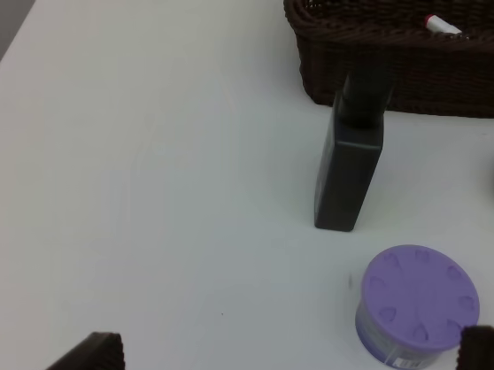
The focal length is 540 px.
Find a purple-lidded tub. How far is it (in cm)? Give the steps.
Location: (419, 296)
Endpoints: (368, 349), (454, 262)
Size in pixels = sqrt((454 - 368)^2 + (349 - 262)^2) = 122 px
Physical size: about 8.4 cm
Depth = focal length * physical size / size in pixels = 540 * 8.4 / 122 = 37.2 cm
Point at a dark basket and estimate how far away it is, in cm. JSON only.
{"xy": [492, 71], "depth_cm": 47.0}
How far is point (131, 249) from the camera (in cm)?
41.8
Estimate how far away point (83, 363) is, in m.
0.102
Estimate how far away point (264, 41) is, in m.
0.591
